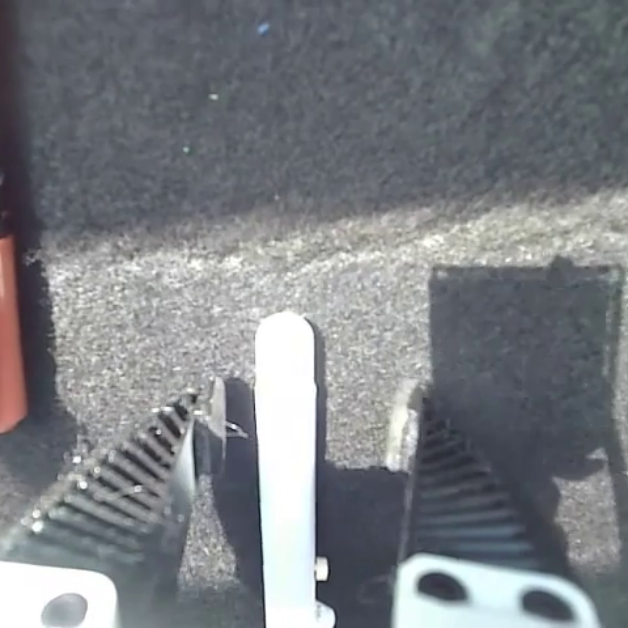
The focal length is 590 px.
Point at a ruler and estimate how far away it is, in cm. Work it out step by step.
Pixel: (285, 523)
Endpoints: (257, 473), (315, 469)
Size in the image = sqrt((315 - 257)**2 + (473 - 469)**2) = 58 px
True size ~ 1.3 cm
Distance from the camera = focal length * true size / size in the image = 590 * 1.3 / 58 = 13.2 cm
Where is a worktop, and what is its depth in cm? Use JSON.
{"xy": [420, 130], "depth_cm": 11.5}
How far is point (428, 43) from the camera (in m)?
0.110
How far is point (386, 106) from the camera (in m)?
0.114
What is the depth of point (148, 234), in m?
0.124
